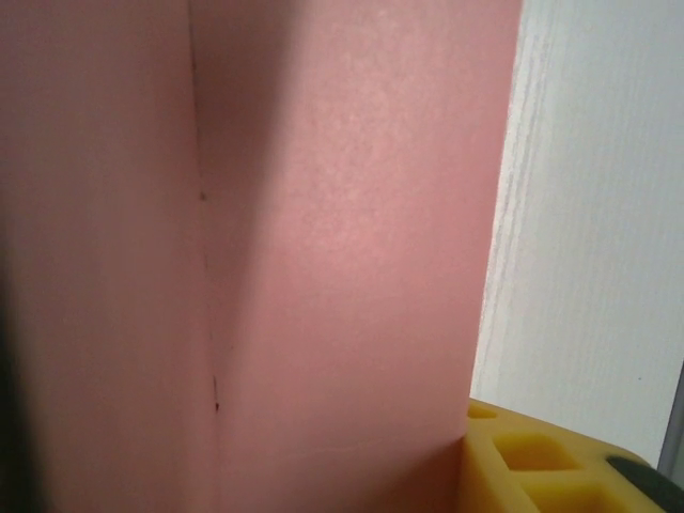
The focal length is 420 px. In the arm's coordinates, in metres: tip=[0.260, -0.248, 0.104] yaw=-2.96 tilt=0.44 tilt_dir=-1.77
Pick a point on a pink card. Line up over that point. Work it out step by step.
Pink card: pixel (342, 234)
Where the gripper would land: (346, 411)
Gap right in the picture ≈ -0.006 m
Gap up in the picture ≈ 0.039 m
Picture right, in the arm's axes = (cos(yaw), sin(yaw)) = (cos(-2.96), sin(-2.96)) = (-0.984, -0.181)
Picture up, in the arm's axes = (-sin(yaw), cos(yaw)) = (0.181, -0.984)
Move = gap right × picture right + gap up × picture up = -0.006 × (-0.984, -0.181) + 0.039 × (0.181, -0.984) = (0.013, -0.037) m
Goal = tip + move = (0.260, -0.248) + (0.013, -0.037) = (0.273, -0.285) m
Distance to move = √(0.013² + (-0.037)²) = 0.039 m
Already lined up (within 0.02 m)? 0.039 ≥ 0.02, so no
